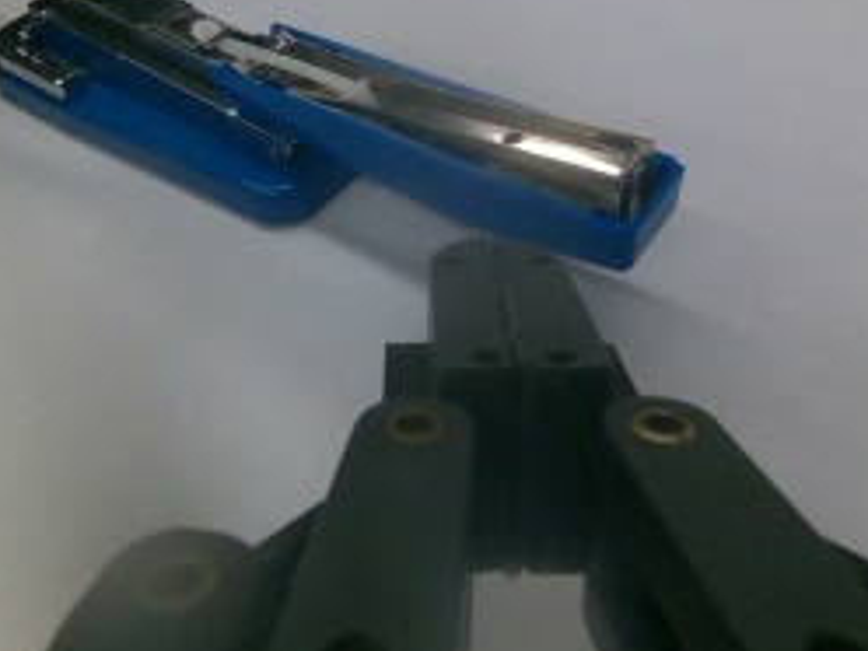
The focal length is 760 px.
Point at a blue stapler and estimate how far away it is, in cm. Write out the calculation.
Pixel: (257, 117)
Edges: (288, 221), (349, 49)
Apparent span = sqrt((349 - 288)^2 + (221 - 49)^2) = 182 px
Actual span: about 4.4 cm
Distance = focal length * actual span / apparent span = 760 * 4.4 / 182 = 18.4 cm
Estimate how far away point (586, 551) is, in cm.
7.5
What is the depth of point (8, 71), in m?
0.235
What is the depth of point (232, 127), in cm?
19.6
